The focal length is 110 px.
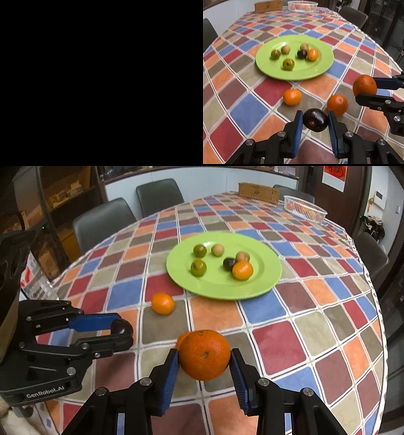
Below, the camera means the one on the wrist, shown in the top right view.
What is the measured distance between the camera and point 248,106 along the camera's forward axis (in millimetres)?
200

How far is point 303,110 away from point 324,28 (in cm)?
45.2

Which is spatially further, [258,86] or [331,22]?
[331,22]

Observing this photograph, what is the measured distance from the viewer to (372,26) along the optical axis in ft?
4.55

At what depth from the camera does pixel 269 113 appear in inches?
7.60

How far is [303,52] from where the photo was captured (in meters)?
0.29

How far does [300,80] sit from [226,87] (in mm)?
193

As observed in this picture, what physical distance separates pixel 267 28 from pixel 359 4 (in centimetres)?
181.0

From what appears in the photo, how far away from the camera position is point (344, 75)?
0.27 m

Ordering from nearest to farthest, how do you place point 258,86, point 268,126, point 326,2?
point 268,126, point 258,86, point 326,2

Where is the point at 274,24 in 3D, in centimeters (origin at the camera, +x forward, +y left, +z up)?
(50.9, 16.2, 30.0)

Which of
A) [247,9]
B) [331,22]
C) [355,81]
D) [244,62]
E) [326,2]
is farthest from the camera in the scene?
[326,2]

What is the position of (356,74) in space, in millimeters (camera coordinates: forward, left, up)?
(278, -145, 22)

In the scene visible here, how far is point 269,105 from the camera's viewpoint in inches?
8.05

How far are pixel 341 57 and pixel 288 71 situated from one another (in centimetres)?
17.8

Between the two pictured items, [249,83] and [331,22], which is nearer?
[249,83]

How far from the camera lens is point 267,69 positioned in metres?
0.25

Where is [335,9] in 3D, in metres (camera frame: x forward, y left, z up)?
(1.834, -0.614, 1.508)

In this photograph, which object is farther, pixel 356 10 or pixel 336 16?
pixel 336 16

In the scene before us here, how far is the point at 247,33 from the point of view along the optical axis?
44.9 cm

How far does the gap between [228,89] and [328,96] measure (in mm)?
240

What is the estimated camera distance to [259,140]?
6.21 inches

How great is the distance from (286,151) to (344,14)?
0.97m
